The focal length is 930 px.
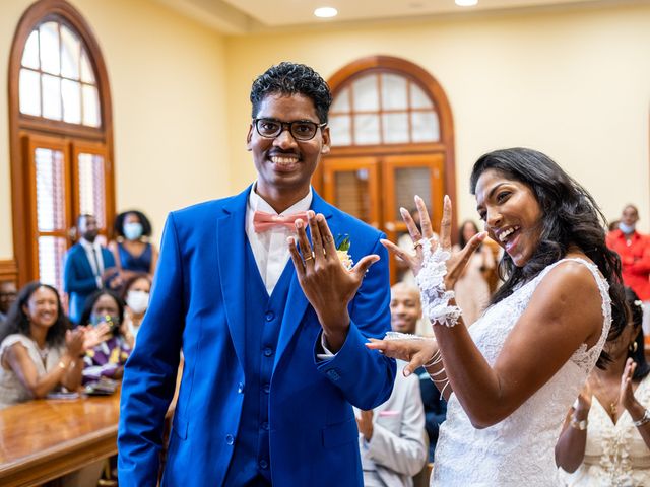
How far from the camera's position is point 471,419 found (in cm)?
190

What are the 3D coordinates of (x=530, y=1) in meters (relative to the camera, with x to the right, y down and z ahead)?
(2.16, -2.55, 9.76)

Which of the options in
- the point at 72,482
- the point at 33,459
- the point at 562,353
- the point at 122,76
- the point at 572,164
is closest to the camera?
the point at 562,353

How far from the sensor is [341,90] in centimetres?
1084

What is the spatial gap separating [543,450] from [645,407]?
4.36 ft

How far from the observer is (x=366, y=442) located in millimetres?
3576

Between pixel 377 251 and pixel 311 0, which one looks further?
pixel 311 0

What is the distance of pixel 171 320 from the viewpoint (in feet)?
6.59

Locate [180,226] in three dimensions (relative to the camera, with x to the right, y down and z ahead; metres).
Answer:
(-0.32, -0.04, 2.06)

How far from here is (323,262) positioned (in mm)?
1801

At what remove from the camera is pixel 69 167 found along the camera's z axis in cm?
794

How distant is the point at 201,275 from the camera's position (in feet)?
6.59

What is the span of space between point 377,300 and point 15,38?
598 cm

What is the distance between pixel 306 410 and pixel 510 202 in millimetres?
640

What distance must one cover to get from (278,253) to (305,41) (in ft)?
30.1

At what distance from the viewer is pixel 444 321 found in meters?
1.84

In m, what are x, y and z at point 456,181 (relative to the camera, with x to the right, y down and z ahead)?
(1.51, -0.72, 10.64)

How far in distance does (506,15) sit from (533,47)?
474 millimetres

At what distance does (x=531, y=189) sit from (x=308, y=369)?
640 mm

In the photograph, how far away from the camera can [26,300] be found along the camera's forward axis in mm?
5020

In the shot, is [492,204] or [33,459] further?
[33,459]

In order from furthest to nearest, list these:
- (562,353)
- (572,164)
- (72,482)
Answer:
(572,164) → (72,482) → (562,353)

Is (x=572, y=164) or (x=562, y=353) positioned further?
(x=572, y=164)
